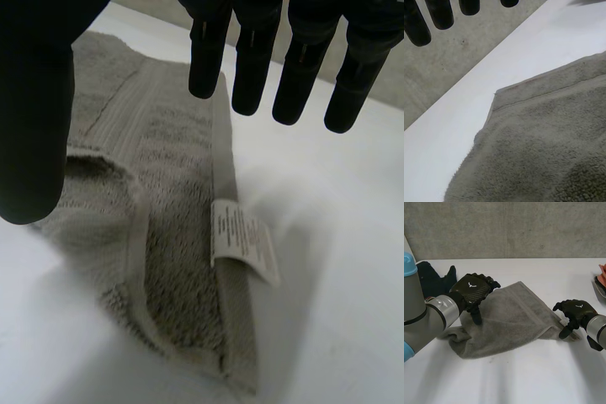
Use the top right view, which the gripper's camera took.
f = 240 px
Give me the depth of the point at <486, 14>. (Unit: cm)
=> 76.0 cm or so.
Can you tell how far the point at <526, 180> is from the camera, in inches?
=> Looks like 10.0 in.
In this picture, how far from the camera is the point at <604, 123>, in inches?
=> Around 10.4 in.
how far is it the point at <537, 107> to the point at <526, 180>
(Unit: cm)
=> I'd say 13.2 cm.
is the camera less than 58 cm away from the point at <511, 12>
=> No.
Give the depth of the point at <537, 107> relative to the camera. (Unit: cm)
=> About 36.1 cm from the camera.
